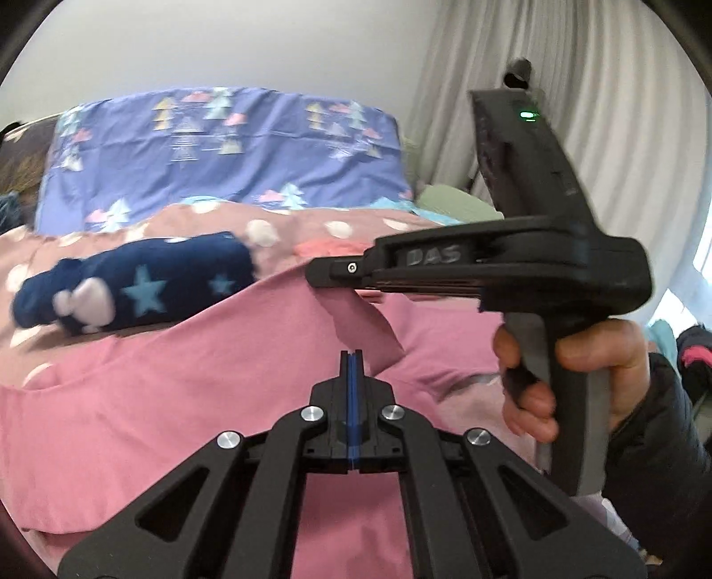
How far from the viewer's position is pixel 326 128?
0.961 metres

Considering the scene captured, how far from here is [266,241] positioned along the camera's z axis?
532 millimetres

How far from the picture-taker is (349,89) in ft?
3.540

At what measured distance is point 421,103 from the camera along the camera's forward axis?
1308 mm

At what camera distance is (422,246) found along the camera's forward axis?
0.312ft

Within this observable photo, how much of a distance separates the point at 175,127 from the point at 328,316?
0.912 metres

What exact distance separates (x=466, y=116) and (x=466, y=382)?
137.3cm

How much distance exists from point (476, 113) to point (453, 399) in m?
0.256

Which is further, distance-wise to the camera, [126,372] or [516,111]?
[126,372]

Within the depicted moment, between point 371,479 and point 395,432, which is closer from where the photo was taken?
point 395,432

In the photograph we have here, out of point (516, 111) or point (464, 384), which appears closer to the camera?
point (516, 111)

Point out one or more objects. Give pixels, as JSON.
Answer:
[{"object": "shirt", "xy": [186, 401]}]

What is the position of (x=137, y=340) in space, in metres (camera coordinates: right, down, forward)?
(-0.234, 0.055, 0.226)

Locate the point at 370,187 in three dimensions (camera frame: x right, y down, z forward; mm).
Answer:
(69, -413, 1054)

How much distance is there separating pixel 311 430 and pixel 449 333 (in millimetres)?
303

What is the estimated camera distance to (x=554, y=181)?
80mm

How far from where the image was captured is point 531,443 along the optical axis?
0.214 metres

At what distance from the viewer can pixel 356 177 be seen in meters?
1.036
